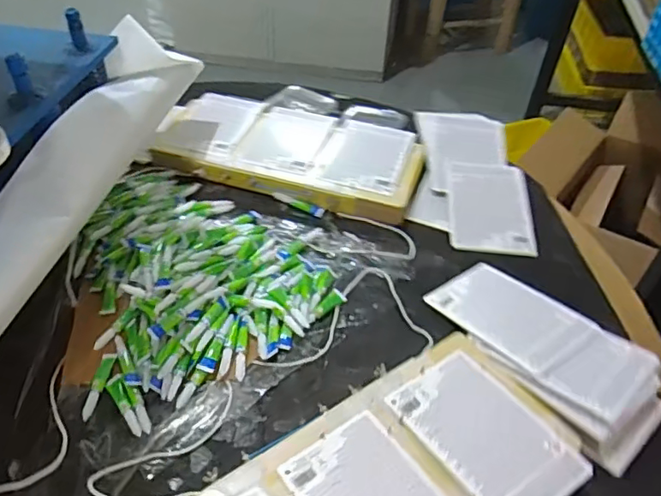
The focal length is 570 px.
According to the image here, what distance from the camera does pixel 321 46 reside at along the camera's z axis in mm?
2561

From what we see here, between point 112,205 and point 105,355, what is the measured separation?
264 millimetres

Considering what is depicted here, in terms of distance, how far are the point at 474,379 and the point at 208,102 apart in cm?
65.4

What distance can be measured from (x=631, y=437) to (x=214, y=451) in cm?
44.0

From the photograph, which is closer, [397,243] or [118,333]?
[118,333]

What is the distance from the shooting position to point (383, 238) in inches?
32.60

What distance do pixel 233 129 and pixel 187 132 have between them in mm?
76

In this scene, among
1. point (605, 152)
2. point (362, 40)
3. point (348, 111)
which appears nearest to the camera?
point (348, 111)

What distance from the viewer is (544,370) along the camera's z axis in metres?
0.660

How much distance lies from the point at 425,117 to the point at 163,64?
45.1cm

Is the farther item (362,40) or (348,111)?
(362,40)

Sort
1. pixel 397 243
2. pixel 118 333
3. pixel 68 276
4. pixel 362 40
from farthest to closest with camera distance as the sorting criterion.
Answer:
1. pixel 362 40
2. pixel 397 243
3. pixel 68 276
4. pixel 118 333

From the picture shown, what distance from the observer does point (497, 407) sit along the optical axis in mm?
612

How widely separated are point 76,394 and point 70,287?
171 millimetres

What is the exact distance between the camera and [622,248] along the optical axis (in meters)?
1.109

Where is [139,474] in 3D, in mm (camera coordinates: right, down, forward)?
(-196, 233, 562)

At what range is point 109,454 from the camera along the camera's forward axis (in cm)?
57.4

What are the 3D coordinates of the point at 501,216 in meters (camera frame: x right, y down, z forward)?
(0.247, -0.046, 0.867)

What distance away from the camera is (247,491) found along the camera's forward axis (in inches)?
20.67

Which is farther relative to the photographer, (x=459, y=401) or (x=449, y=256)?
(x=449, y=256)

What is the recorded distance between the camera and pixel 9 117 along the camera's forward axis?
2.027 ft

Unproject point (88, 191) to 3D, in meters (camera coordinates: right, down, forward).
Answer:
(-0.287, -0.067, 0.643)

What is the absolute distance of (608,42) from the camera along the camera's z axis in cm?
235.2
